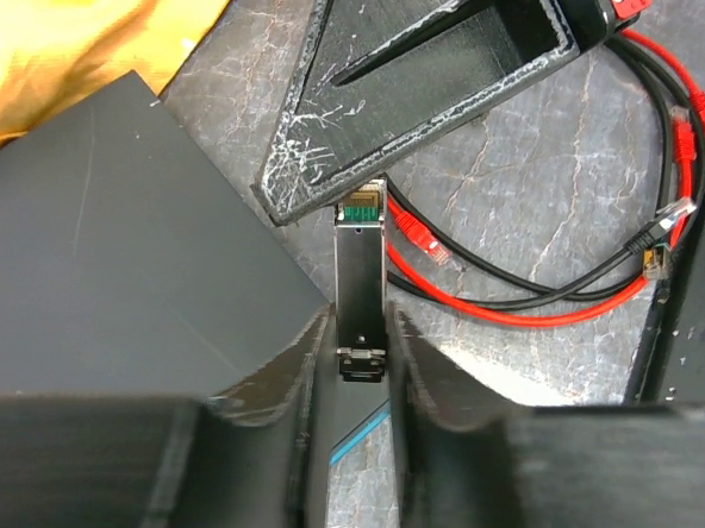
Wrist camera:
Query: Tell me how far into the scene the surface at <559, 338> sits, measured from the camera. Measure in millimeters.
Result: Estimated at 283mm.
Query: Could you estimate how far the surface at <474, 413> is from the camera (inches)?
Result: The camera is 2.7in from the surface at <474, 413>.
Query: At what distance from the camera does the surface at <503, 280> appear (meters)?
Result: It's 0.297m away.
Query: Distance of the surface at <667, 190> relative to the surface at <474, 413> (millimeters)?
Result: 309mm or so.
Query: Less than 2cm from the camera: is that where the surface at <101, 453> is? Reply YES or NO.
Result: NO.
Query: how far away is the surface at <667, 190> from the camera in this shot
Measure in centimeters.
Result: 30.0cm from the camera.
